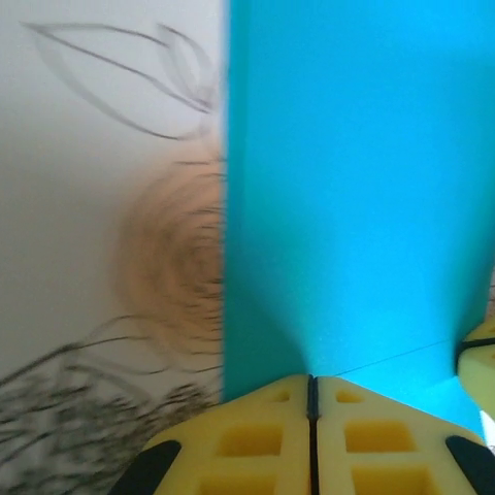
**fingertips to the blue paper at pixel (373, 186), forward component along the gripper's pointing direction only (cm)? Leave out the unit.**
2.4

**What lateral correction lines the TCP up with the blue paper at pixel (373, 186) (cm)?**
right: 1.5

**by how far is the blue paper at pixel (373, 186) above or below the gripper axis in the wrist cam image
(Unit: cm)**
up: 4.3

